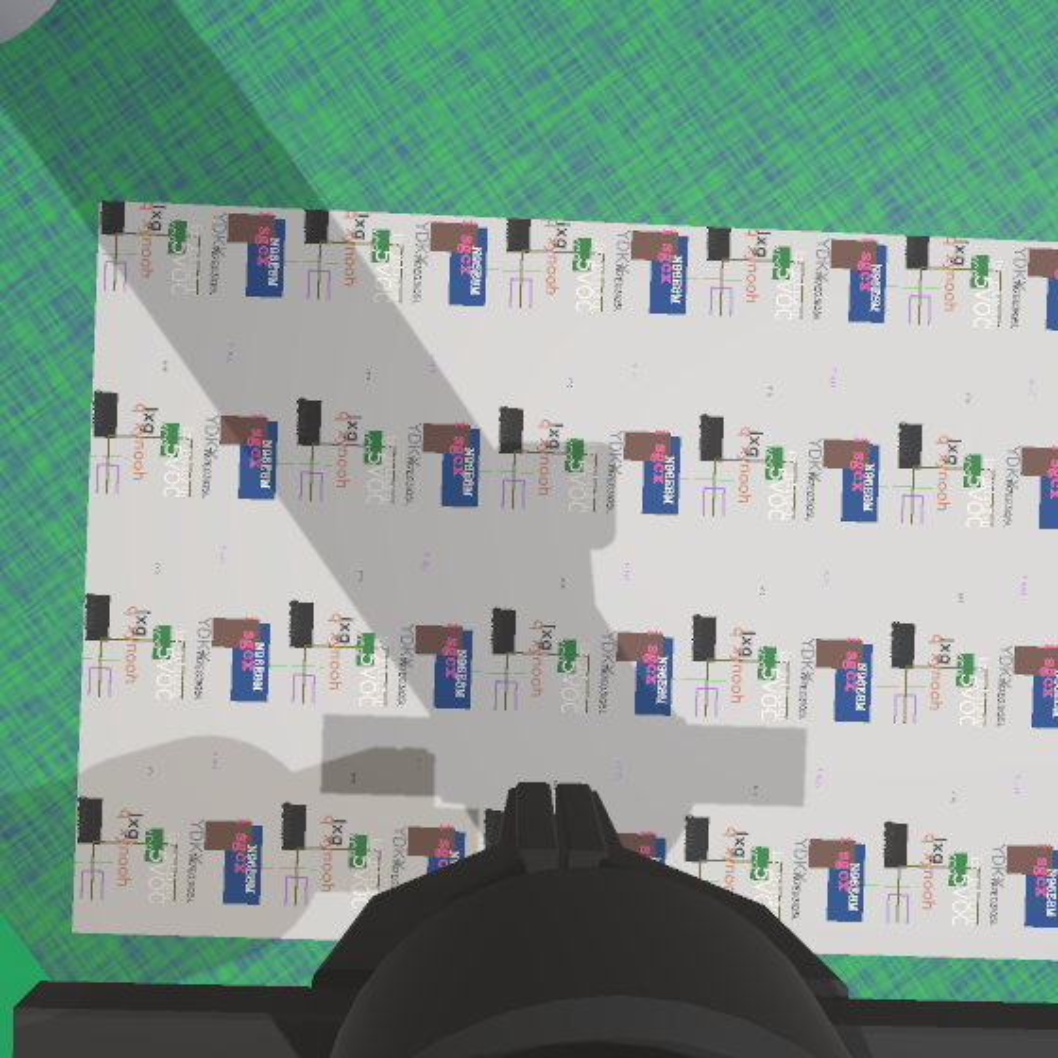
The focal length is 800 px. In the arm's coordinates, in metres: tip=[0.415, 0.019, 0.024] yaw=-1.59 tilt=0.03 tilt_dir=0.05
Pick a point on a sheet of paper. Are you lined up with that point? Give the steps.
Sheet of paper: pixel (569, 567)
Going straight down, the gripper lands at: (541, 747)
Gap right in the picture: about 0.007 m
Gap up in the picture: about 0.052 m
Picture right, in the arm's axes = (cos(yaw), sin(yaw)) = (cos(-1.59), sin(-1.59)) = (-0.019, -1.000)
Picture up, in the arm's axes = (-sin(yaw), cos(yaw)) = (1.000, -0.019)
Move = gap right * picture right + gap up * picture up = 0.007 * (-0.019, -1.000) + 0.052 * (1.000, -0.019) = (0.052, -0.008) m
Target = tip + move = (0.415, 0.019) + (0.052, -0.008) = (0.467, 0.011) m
Length of the move = sqrt(0.052^2 + (-0.008)^2) = 0.053 m
Lined up (within 0.02 m)? 0.053 >= 0.02, so no
